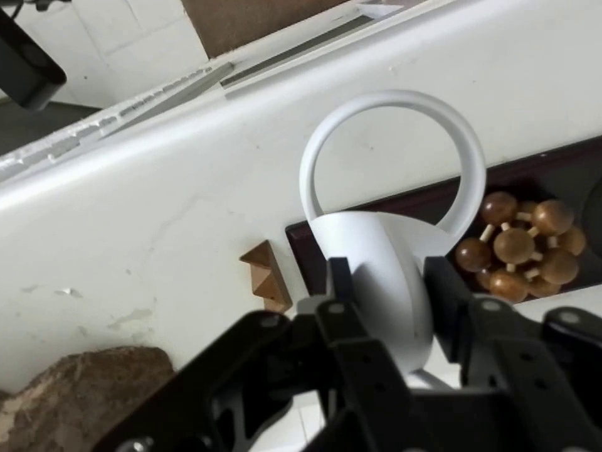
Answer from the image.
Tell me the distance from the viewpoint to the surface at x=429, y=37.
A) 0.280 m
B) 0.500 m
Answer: A
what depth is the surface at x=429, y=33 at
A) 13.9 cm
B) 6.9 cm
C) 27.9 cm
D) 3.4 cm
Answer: C
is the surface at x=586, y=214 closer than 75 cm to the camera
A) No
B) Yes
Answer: B
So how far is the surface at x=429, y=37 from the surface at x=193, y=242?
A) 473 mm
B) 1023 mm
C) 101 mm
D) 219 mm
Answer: D
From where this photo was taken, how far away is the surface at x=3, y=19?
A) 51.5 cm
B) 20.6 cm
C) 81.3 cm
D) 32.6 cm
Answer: D
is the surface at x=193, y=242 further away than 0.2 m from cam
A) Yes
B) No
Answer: A
